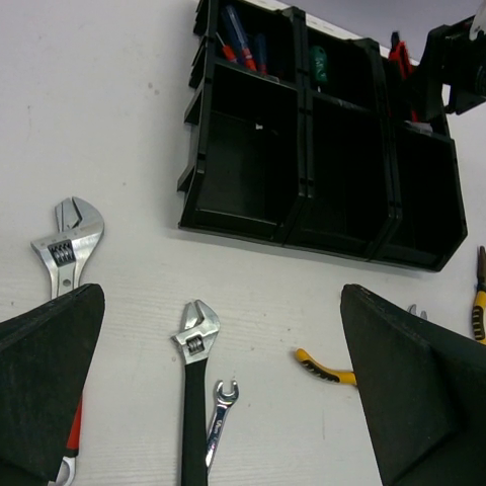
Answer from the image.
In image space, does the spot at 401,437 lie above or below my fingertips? below
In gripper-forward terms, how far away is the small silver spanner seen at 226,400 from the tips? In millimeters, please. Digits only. 49
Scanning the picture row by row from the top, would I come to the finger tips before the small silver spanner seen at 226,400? yes
